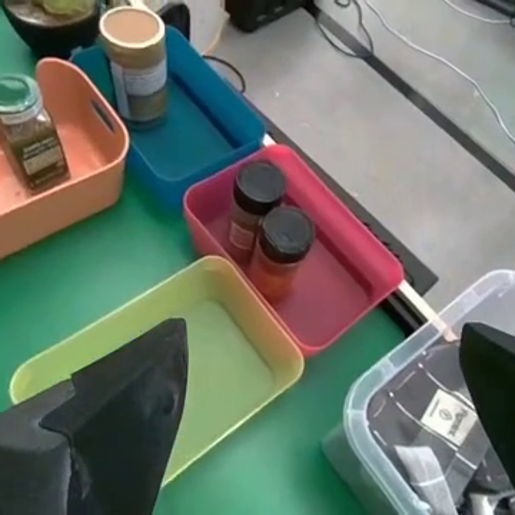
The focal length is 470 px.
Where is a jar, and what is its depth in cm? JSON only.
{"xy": [286, 236], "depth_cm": 36.8}
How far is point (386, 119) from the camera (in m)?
1.86
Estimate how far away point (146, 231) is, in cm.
46.6
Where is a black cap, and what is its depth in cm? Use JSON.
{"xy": [258, 180], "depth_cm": 38.8}
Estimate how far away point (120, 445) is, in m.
0.07
